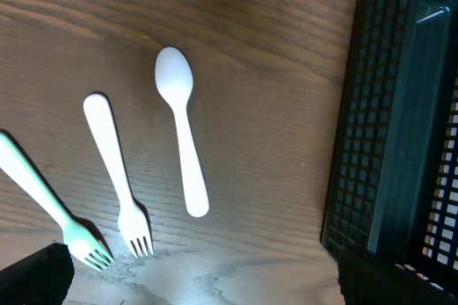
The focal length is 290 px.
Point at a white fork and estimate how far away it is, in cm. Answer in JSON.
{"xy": [133, 223], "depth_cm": 27.2}
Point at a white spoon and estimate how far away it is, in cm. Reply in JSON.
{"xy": [174, 76], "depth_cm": 26.0}
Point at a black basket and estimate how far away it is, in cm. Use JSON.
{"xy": [403, 209], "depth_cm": 30.1}
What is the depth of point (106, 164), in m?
0.266
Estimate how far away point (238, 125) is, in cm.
27.8
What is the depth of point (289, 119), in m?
0.283
